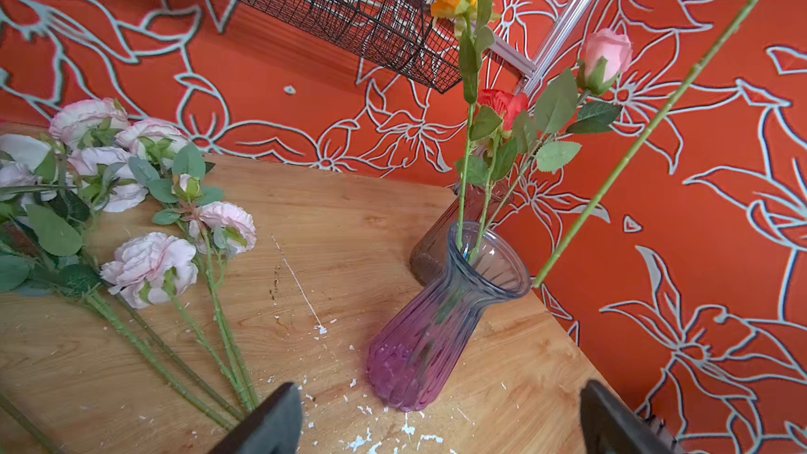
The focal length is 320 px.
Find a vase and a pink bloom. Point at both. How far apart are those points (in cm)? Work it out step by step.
Vase: pixel (417, 348), depth: about 34.9 cm
Pink bloom: pixel (148, 256), depth: about 31.1 cm
Difference across the image: about 28.3 cm
Depth difference = 34.9 - 31.1 = 3.8 cm
Straight-line distance = sqrt(difference across the image^2 + depth difference^2) = sqrt(28.3^2 + 3.8^2) = 28.6 cm
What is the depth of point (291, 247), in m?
0.490
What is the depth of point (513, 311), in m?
0.685
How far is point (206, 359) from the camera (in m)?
0.326
